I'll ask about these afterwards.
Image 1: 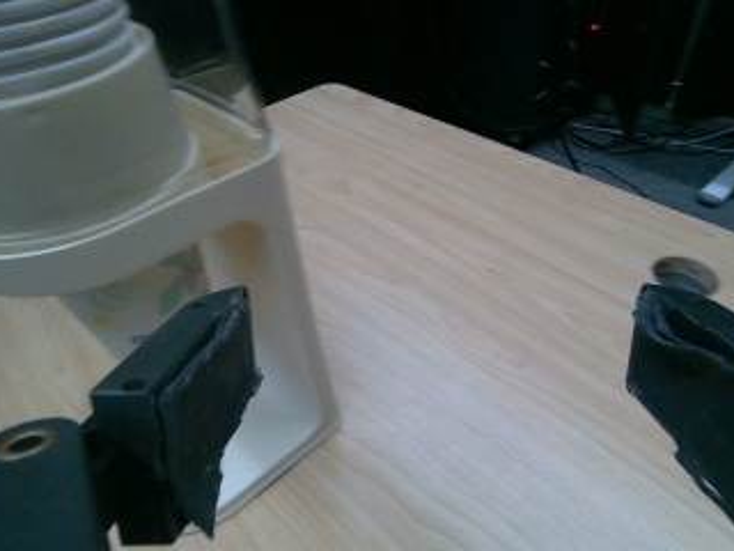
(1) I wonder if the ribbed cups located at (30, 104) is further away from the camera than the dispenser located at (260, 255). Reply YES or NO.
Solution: NO
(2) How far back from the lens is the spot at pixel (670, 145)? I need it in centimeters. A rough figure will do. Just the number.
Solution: 177
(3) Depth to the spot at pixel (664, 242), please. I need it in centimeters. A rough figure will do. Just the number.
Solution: 41
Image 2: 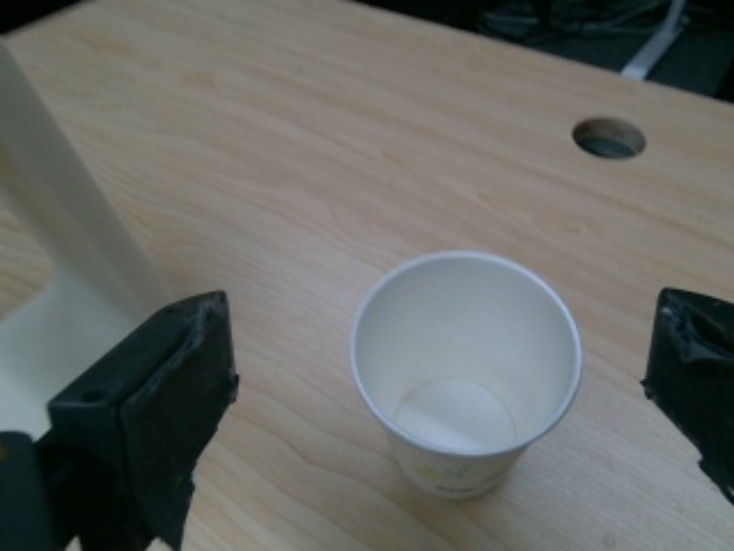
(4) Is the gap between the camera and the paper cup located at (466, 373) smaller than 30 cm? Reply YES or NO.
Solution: YES
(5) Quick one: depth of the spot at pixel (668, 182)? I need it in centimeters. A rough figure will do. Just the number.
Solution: 30
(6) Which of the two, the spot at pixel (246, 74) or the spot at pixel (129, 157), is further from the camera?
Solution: spot at pixel (246, 74)
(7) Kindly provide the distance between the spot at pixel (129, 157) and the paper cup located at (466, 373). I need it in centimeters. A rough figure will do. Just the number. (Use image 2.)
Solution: 29
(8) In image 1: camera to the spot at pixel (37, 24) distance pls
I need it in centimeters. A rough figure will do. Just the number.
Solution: 14
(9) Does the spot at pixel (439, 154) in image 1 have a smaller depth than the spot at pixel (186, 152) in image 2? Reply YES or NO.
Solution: NO
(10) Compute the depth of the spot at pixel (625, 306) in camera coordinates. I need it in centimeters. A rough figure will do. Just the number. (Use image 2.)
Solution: 25
